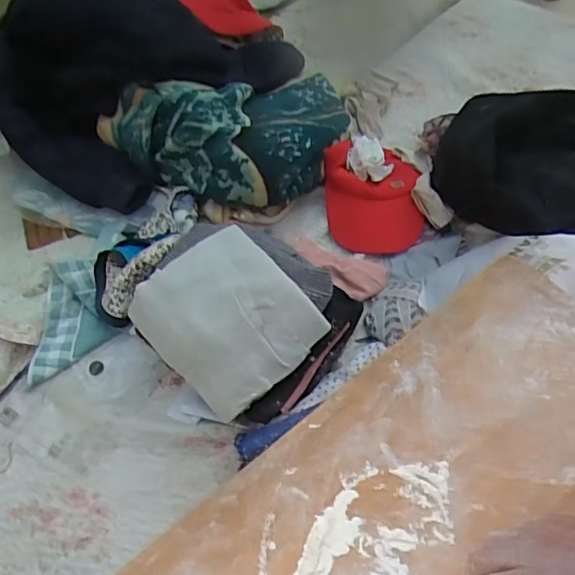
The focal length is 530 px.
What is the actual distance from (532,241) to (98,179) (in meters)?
0.687

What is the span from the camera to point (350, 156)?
961mm

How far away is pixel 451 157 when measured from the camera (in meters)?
0.909

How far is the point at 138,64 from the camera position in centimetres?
84.1

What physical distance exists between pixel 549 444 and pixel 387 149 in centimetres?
68.0

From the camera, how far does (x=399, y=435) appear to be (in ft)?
1.555

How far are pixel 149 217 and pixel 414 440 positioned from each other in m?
0.601

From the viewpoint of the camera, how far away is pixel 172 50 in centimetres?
84.1

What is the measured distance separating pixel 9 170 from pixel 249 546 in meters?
0.739

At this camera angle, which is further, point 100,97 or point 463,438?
point 100,97

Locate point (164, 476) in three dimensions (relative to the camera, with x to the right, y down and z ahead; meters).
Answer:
(-0.173, 0.265, 0.738)

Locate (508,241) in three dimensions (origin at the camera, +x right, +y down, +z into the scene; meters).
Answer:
(0.332, -0.069, 0.792)

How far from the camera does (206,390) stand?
708 mm

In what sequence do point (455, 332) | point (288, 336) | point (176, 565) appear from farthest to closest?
point (288, 336) > point (455, 332) > point (176, 565)

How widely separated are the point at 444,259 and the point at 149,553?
25.61 inches

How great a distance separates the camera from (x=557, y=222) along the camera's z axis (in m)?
0.764

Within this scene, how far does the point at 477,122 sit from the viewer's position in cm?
91.2

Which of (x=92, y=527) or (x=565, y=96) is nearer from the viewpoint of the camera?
(x=92, y=527)

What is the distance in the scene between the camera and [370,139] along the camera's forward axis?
100.3 cm

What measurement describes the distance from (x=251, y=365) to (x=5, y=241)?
1.715 feet

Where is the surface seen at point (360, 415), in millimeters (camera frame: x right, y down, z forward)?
(67, 118, 484)

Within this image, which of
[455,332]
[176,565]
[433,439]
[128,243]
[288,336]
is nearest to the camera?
[176,565]

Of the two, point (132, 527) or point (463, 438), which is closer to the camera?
point (463, 438)
